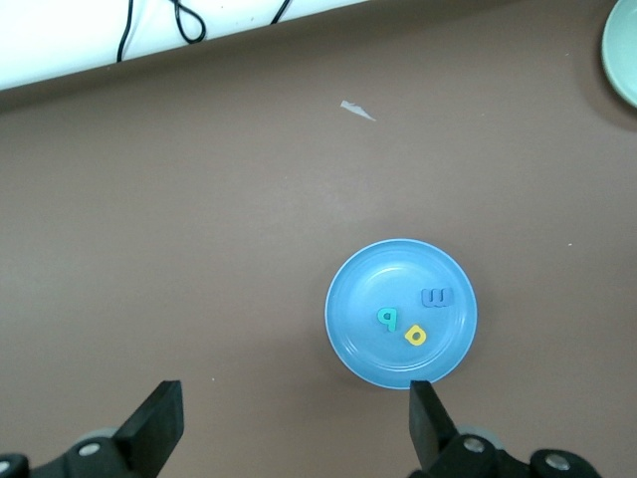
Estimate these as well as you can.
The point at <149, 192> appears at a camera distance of 55.8 centimetres.
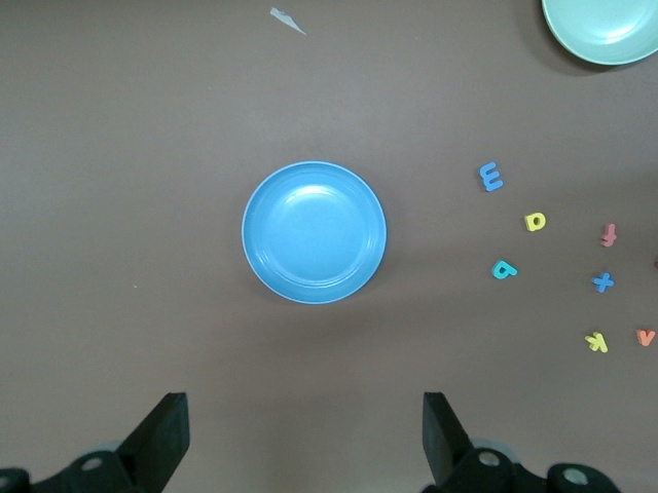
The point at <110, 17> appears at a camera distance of 52.2 centimetres.
